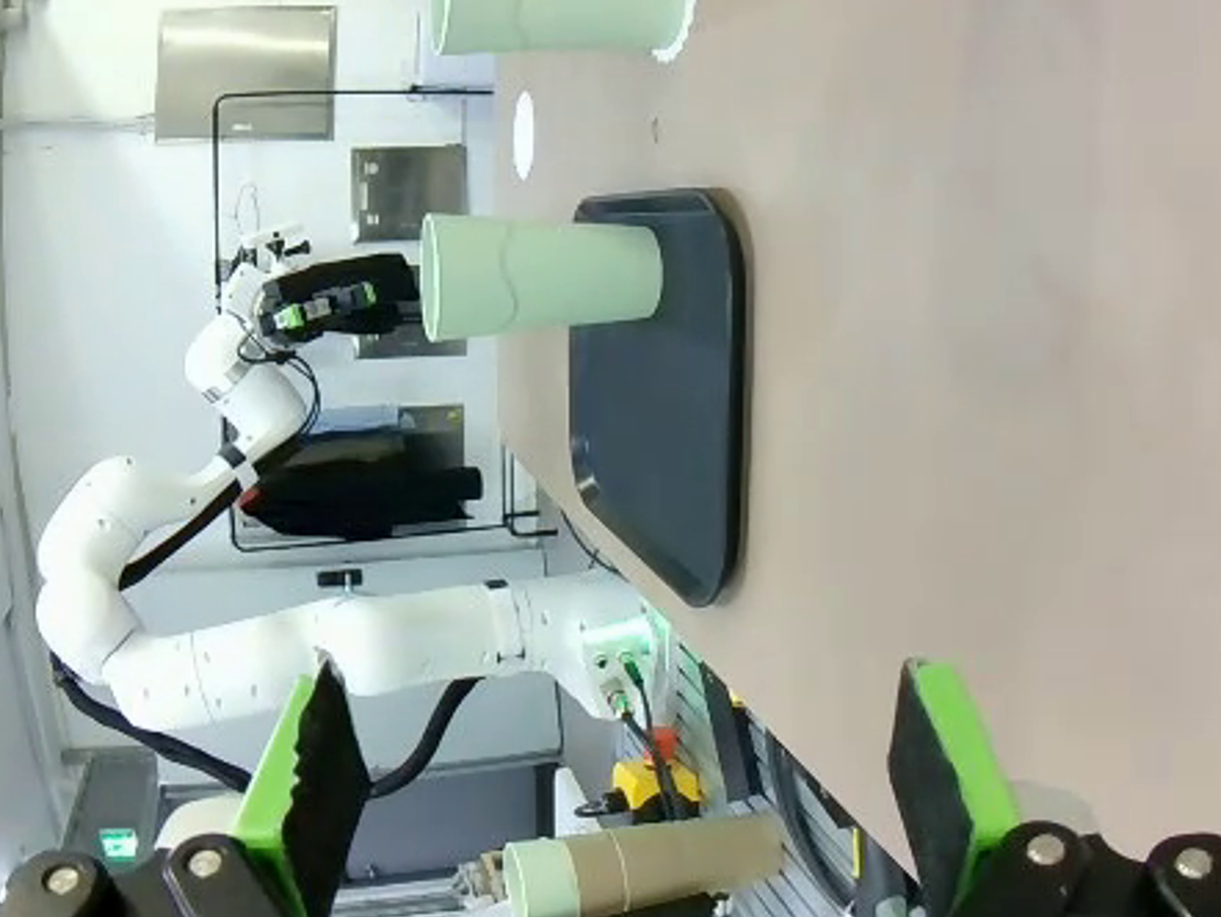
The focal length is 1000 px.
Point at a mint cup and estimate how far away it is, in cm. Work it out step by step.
Location: (498, 274)
Opposite edges: (421, 277), (661, 277)
Size in the image = 661 - 421 = 240 px
Physical size ~ 16.3 cm
Depth = focal length * physical size / size in the image = 1000 * 16.3 / 240 = 67.9 cm
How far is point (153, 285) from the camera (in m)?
4.111
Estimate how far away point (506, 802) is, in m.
5.276
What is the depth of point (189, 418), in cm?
424.9
